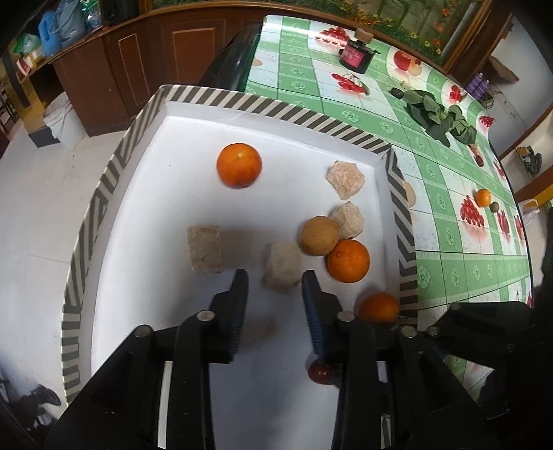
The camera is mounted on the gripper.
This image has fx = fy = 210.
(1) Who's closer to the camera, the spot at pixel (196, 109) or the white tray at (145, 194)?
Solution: white tray at (145, 194)
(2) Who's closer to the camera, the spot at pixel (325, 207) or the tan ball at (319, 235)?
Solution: tan ball at (319, 235)
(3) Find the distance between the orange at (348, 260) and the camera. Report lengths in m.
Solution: 0.134
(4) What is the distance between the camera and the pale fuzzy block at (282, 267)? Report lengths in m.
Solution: 0.120
